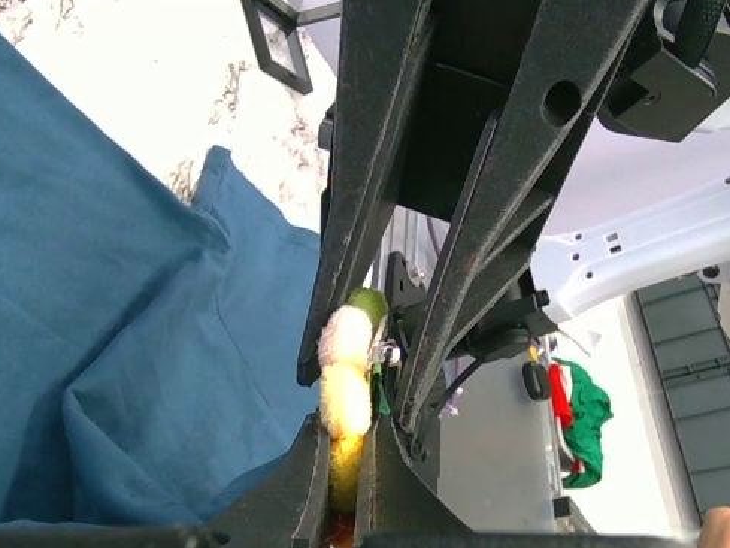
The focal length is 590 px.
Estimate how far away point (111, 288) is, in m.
0.28
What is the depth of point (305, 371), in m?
0.15
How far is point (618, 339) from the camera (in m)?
2.65
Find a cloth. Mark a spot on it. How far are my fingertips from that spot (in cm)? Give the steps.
Where the fingertips would meet: at (353, 428), depth ≈ 14.9 cm
Cloth: at (588, 399), depth ≈ 121.7 cm
Ahead = object depth - fingertip depth = 121.7 - 14.9 = 106.8 cm
Right of the fingertips ≈ 44.3 cm
Down from the fingertips ≈ 7.6 cm
Total distance = √(ahead² + right² + down²) = √(106.8² + 44.3² + 7.6²) = 115.9 cm
